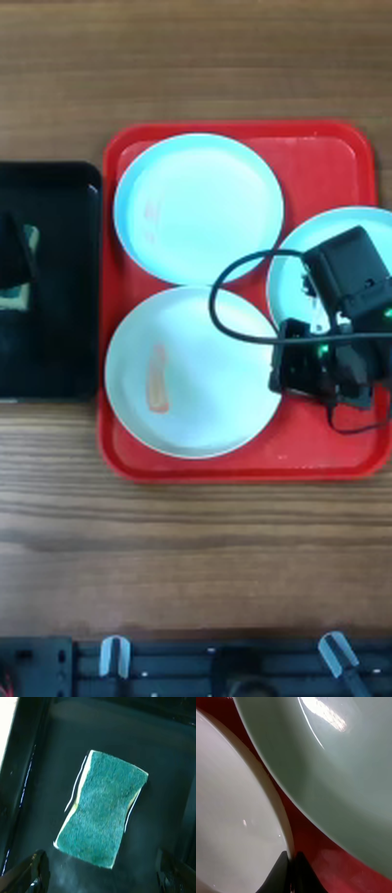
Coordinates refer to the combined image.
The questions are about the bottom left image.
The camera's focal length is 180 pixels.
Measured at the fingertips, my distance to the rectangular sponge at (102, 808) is 0.054 m.
